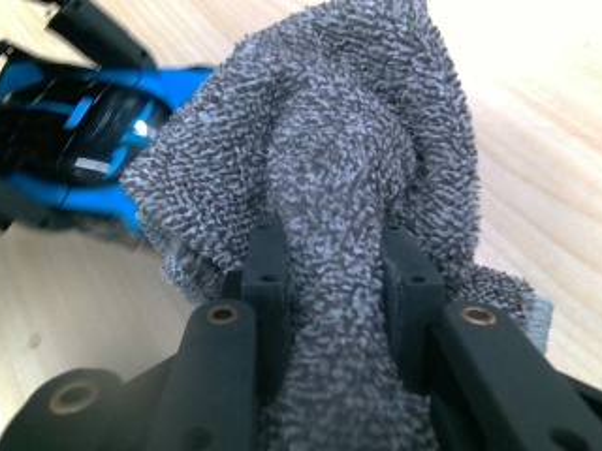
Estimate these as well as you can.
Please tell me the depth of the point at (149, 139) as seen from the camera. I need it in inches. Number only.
5.5

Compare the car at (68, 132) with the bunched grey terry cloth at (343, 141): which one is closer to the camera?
bunched grey terry cloth

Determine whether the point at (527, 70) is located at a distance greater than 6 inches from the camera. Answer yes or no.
Yes.

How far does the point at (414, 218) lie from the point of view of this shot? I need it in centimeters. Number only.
9.7

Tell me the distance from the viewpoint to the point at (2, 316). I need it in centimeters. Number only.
18.8

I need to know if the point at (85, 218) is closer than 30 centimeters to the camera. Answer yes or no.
Yes.

